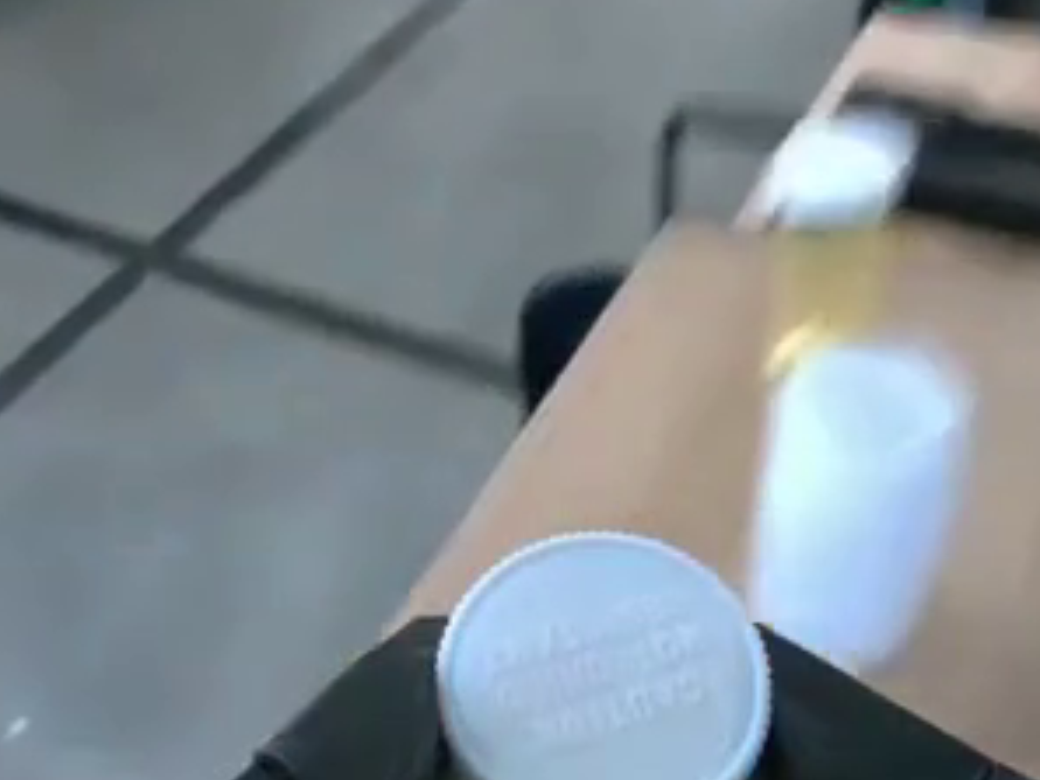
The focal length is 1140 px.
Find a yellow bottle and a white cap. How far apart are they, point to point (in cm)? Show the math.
Yellow bottle: pixel (838, 166), depth ≈ 23.8 cm
White cap: pixel (607, 690), depth ≈ 8.5 cm
Difference in the image plane ≈ 10.3 cm
Depth difference = 23.8 - 8.5 = 15.3 cm
Total distance = √(difference in the image plane² + depth difference²) = √(10.3² + 15.3²) = 18.4 cm
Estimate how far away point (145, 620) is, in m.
1.451
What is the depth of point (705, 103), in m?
2.083
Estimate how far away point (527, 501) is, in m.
0.265
